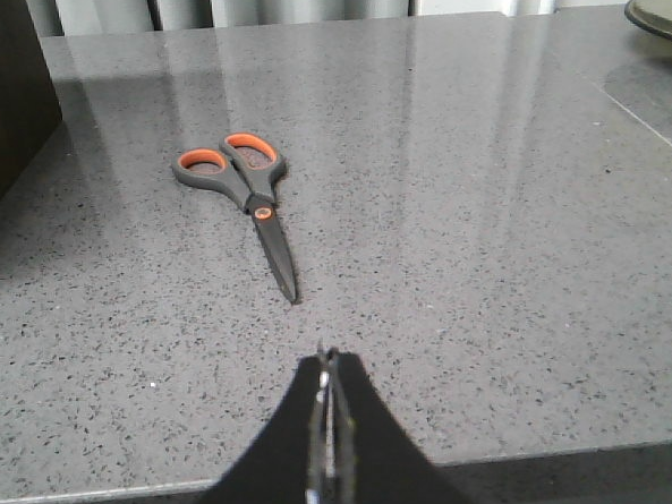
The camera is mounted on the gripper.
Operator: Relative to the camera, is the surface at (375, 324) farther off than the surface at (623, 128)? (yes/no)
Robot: no
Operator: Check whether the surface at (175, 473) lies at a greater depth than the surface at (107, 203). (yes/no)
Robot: no
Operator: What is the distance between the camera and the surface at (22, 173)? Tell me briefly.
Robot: Depth: 16.5 inches.
